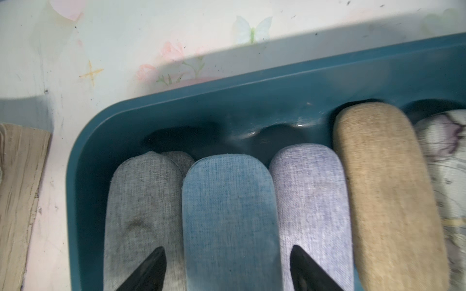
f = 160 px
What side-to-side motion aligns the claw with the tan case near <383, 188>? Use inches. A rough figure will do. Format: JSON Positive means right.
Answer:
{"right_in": 5}
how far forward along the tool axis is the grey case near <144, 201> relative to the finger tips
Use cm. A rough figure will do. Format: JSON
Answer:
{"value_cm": 2}
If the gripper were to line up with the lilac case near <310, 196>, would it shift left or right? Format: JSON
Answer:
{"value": "right"}
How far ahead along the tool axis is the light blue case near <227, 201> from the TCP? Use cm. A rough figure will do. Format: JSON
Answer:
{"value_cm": 1}
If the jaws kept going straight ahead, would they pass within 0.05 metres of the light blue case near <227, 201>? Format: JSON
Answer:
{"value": true}
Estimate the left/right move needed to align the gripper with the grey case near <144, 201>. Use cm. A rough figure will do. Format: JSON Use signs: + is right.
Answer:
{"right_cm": -6}
